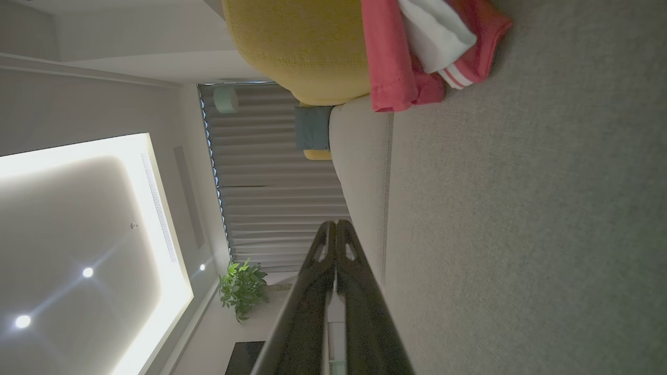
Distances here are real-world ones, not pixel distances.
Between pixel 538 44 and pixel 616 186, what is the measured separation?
3.16 inches

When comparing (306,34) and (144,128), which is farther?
(144,128)

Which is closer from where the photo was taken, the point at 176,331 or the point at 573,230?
the point at 573,230

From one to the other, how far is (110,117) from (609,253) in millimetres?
3169

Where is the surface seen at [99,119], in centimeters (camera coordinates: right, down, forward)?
(-203.7, -77.0, 215.3)

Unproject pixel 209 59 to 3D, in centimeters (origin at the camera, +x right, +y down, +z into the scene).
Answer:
(-91.8, -109.5, 186.2)

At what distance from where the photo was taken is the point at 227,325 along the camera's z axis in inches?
132.00

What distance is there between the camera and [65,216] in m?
1.998

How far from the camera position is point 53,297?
6.172ft

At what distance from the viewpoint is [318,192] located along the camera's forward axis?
156.95 inches

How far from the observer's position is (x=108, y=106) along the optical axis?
2246 millimetres

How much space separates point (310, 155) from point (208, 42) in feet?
5.113

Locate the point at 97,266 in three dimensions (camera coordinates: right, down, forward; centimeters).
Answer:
(-217.6, 54.2, 229.1)

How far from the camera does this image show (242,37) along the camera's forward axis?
477mm

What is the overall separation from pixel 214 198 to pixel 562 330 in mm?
4230

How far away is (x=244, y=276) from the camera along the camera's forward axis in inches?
140.68

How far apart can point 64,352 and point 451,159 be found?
3.072m

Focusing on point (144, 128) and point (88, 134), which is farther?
point (144, 128)

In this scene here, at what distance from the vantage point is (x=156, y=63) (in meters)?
1.927

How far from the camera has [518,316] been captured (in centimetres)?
15.1

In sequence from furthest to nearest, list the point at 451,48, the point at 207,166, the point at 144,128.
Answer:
the point at 207,166 → the point at 144,128 → the point at 451,48

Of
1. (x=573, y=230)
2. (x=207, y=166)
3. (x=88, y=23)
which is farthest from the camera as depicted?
(x=207, y=166)

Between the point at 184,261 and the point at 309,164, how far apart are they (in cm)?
219.9
